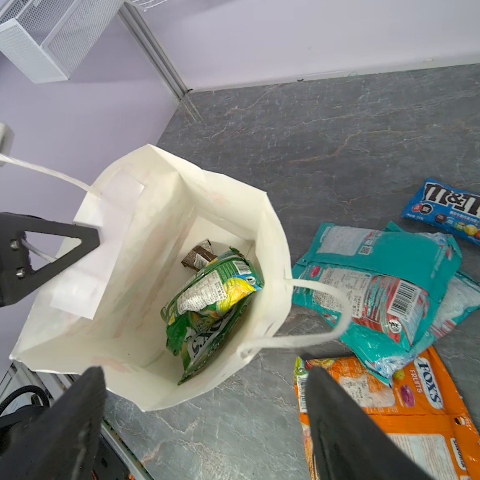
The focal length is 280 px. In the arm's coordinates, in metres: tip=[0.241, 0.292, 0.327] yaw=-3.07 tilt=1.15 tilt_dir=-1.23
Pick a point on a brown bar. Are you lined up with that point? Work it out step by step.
Brown bar: pixel (200, 254)
Going straight down, the gripper lands at: (344, 413)
Offset right in the image ≈ -0.152 m
Offset up in the image ≈ 0.205 m
Image right, in the arm's axes = (cos(yaw), sin(yaw)) = (cos(-3.07), sin(-3.07)) = (-0.997, -0.072)
Image up, in the arm's axes = (-sin(yaw), cos(yaw)) = (0.072, -0.997)
Move = offset right * image right + offset up * image up = -0.152 * (-0.997, -0.072) + 0.205 * (0.072, -0.997) = (0.166, -0.193) m
Target = tip + move = (0.241, 0.292) + (0.166, -0.193) = (0.407, 0.099) m
Length of the move = sqrt(0.166^2 + (-0.193)^2) = 0.255 m
Lined up (within 0.02 m)? 0.255 >= 0.02, so no
